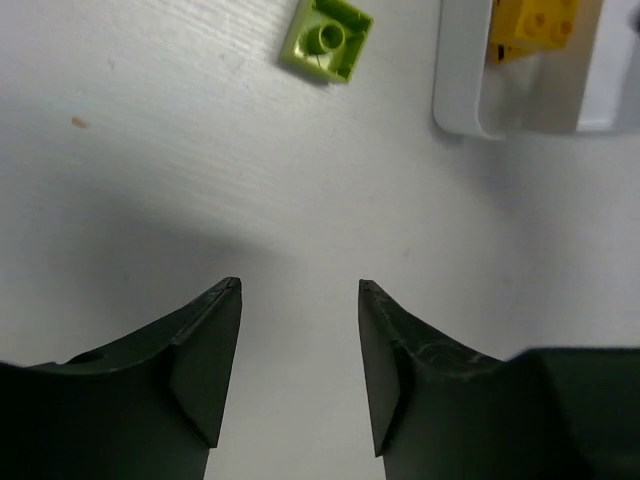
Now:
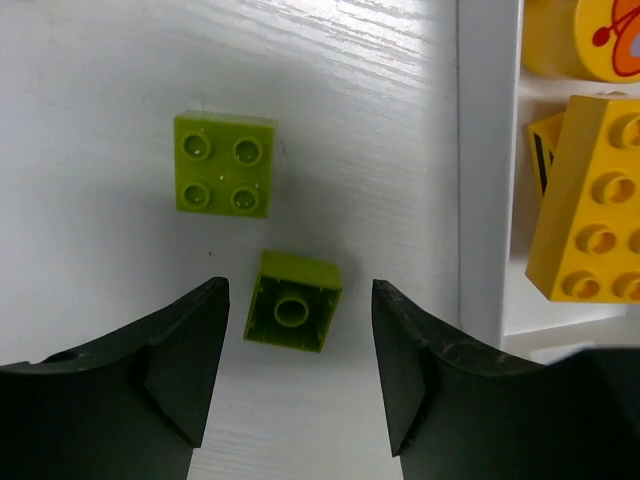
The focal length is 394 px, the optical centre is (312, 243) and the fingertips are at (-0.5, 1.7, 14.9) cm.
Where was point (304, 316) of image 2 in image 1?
[342, 40]
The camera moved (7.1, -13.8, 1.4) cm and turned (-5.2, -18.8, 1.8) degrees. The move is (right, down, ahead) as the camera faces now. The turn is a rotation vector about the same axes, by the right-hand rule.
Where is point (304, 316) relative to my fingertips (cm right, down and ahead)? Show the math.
Same point in image 1: (342, 40)
Lens distortion: small
Corrected for the turn = (342, 40) rotated by (5.2, 18.8, -1.8) degrees = (478, -31)
Shift in y = -31 - 316 = -347 px
Pixels from centre = -31 - 243 = -274 px
Depth = (focal length · move down - pixels from centre · move ahead) / shift = (394 · (-13.8) - (-274) · 1.4) / (-347) = (-5437.2 - (-383.6)) / (-347) = -5053.6 / (-347) = 14.6 cm
Right of the camera = (x - centre x) · depth / focal length = (304 - 312) · 14.6 / 394 = -0.3 cm
Down from the camera = (y - centre y) · depth / focal length = (316 - 243) · 14.6 / 394 = 2.7 cm
Offset = (right, down, depth) - fingertips = (-0.3, 2.7, 14.6) - (-0.5, 1.7, 14.9) = (0.2, 1.0, -0.3) cm
Between the fingers? yes
